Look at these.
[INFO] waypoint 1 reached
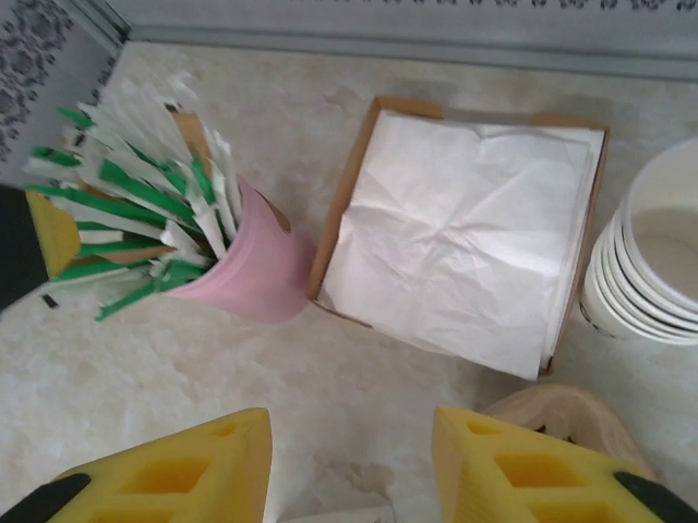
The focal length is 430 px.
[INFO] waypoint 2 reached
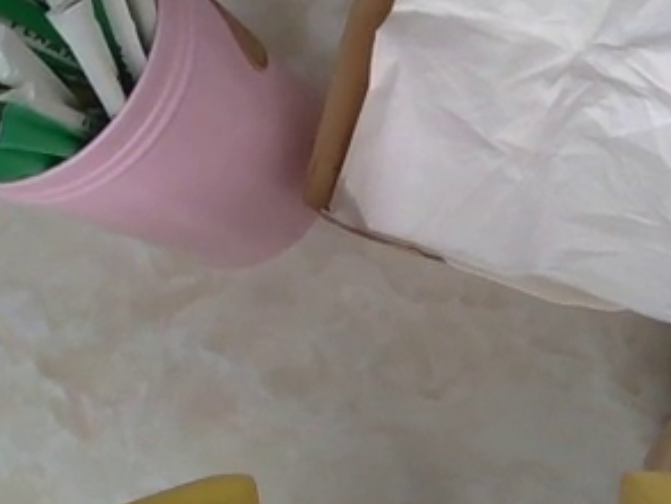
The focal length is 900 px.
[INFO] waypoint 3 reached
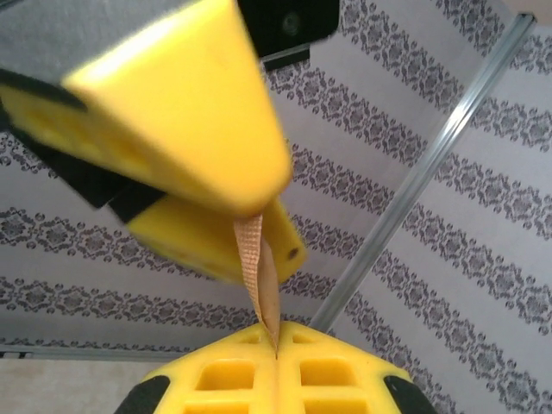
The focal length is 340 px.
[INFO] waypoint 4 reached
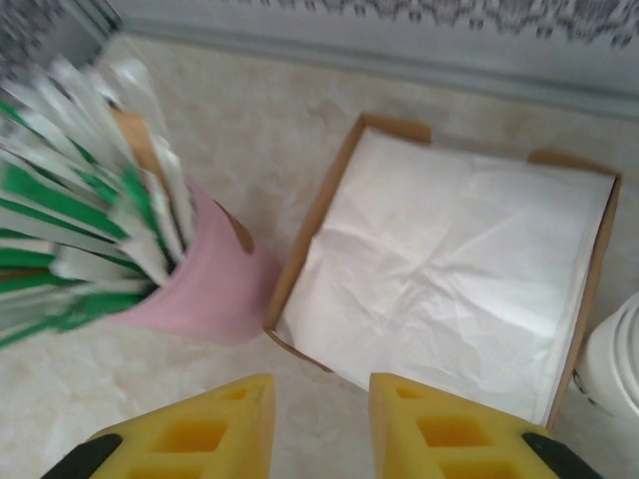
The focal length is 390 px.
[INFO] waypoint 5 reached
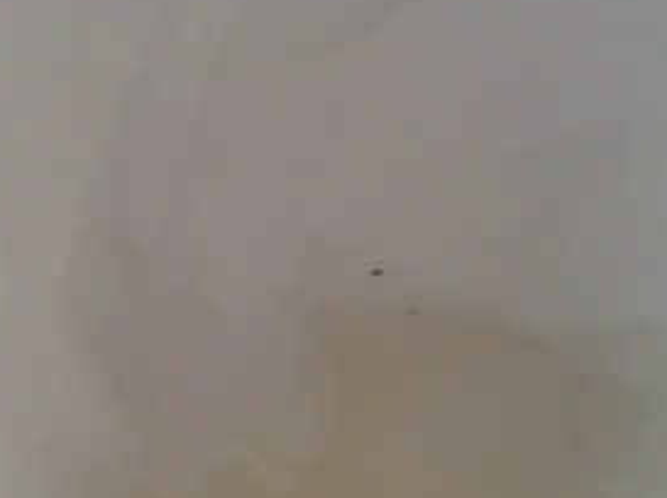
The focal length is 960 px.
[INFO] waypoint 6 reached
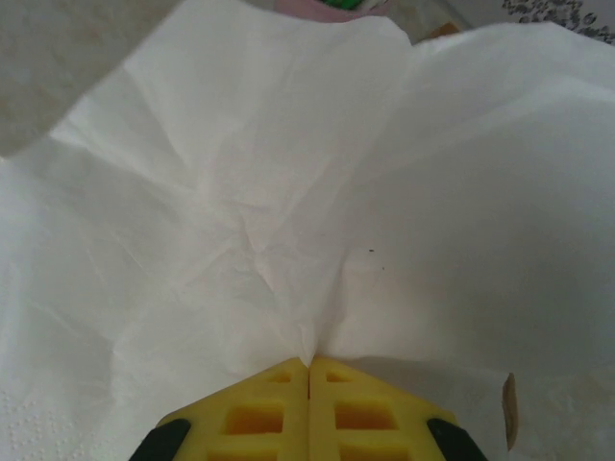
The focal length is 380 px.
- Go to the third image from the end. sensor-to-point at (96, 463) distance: 0.057m.
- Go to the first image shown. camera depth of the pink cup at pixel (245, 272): 0.321m.
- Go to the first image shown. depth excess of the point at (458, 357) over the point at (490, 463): 0.317m.
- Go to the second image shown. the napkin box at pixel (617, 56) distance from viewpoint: 0.352m.
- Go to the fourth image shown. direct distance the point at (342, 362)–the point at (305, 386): 0.076m.
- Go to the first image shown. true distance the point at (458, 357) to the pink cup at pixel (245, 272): 0.201m.
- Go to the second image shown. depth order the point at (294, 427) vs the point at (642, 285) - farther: The point at (294, 427).
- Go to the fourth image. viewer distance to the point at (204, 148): 0.453m.
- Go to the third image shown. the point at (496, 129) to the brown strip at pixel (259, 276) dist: 0.792m.
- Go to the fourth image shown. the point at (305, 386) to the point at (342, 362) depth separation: 0.059m.
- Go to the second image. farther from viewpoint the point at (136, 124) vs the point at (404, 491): The point at (404, 491).
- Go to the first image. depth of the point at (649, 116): 0.391m.
